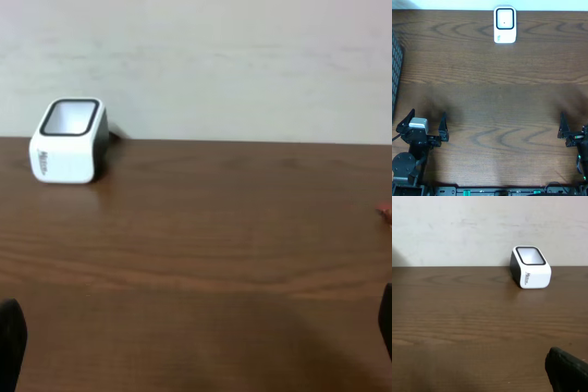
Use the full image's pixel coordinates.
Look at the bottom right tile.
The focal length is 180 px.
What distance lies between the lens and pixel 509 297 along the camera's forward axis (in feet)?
1.56

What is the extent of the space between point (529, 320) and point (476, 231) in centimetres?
32.7

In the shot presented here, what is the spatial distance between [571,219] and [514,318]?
415 mm

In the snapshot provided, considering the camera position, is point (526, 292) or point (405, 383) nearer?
point (405, 383)

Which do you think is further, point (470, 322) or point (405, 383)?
point (470, 322)

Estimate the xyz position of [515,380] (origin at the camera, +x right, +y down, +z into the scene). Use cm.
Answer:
(3.7, 13.1, 27.6)

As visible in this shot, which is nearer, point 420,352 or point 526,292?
point 420,352

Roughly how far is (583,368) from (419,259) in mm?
575

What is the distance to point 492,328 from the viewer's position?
0.37 metres

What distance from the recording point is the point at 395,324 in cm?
33.7

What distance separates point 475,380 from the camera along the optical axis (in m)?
0.27

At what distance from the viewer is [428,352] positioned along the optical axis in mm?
292

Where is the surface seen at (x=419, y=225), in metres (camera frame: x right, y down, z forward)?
(-0.213, -0.209, 0.508)

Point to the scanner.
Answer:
(531, 267)

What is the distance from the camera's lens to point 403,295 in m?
0.43

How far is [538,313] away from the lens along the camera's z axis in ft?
1.41

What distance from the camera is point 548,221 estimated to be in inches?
23.61

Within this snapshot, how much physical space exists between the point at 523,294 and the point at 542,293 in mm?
55
